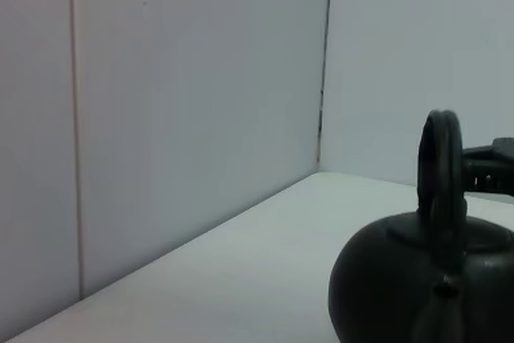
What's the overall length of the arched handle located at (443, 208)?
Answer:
Roughly 3.6 in
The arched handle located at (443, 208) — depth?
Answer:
Roughly 17.6 in
